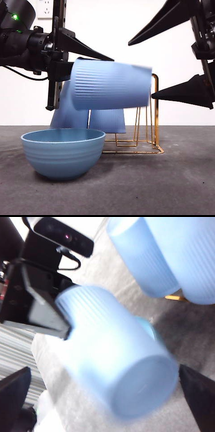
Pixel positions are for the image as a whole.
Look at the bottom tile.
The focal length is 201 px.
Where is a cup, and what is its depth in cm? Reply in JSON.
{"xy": [110, 360], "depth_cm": 14.6}
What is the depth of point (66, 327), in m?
0.173
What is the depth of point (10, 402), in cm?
10.0
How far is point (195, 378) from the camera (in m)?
0.103
